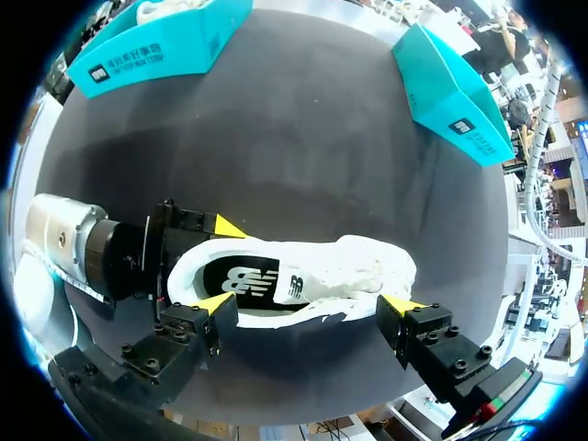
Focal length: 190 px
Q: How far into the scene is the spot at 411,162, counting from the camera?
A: around 31 centimeters
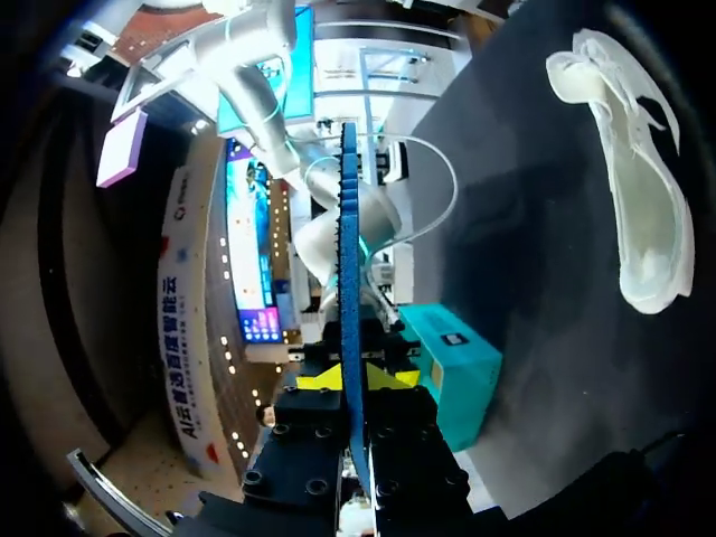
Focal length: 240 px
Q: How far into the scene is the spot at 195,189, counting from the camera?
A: around 446 centimeters
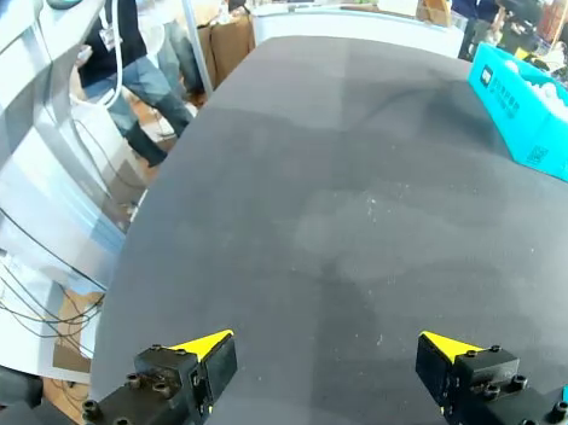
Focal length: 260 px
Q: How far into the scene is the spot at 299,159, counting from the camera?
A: around 37 centimeters
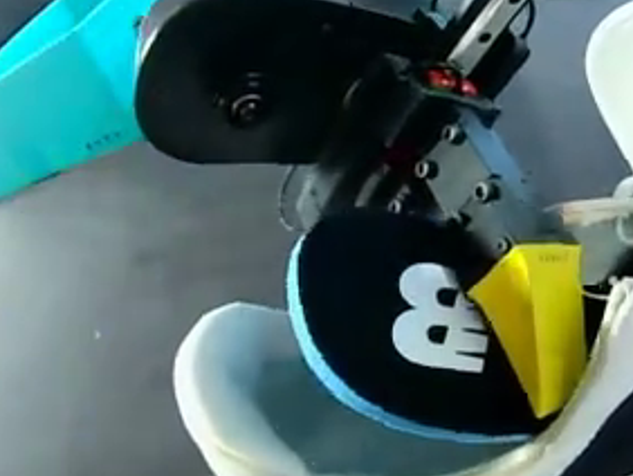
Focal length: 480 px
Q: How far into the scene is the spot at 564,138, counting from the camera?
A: around 29 centimeters
